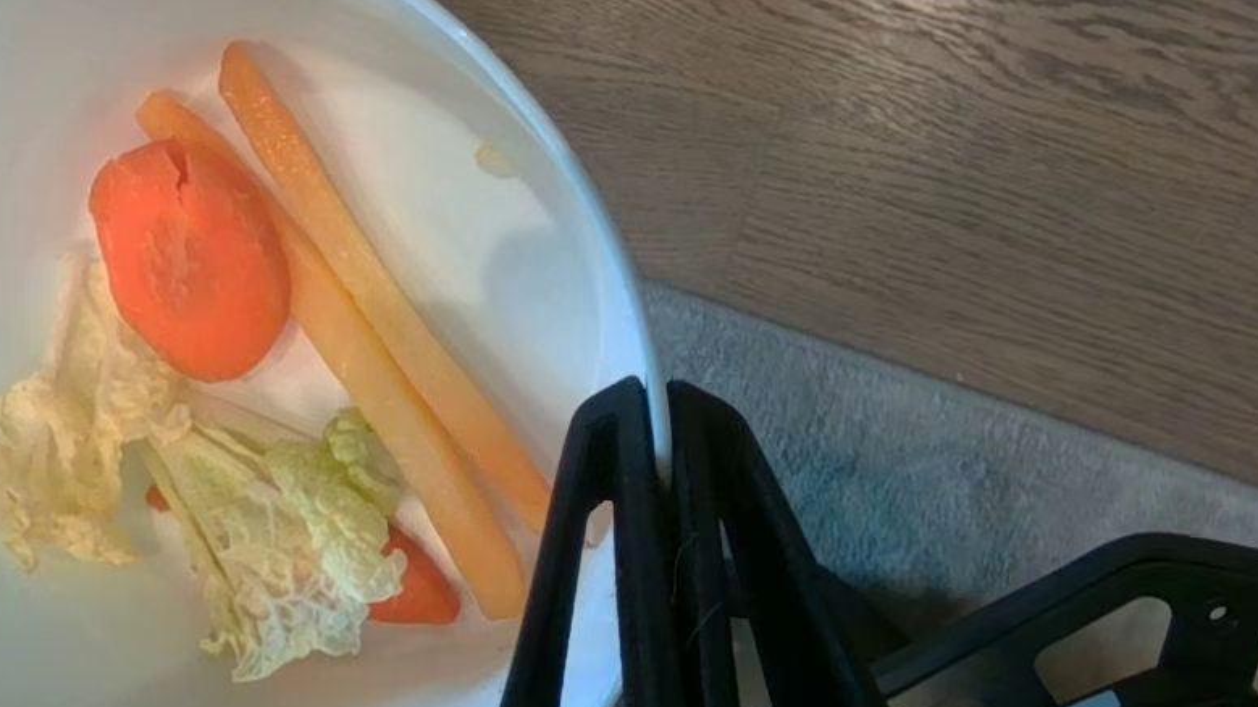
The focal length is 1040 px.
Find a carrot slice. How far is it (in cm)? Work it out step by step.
Location: (186, 231)
Opposite edges: (156, 142), (229, 376)
Span in the image = √((229 − 156)² + (376 − 142)²) = 245 px
True span ≈ 3.5 cm
Distance = focal length × true span ÷ span in the image = 1040 × 3.5 ÷ 245 = 14.9 cm
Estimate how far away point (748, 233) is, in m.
0.74
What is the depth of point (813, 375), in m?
0.76
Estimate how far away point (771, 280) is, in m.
0.74
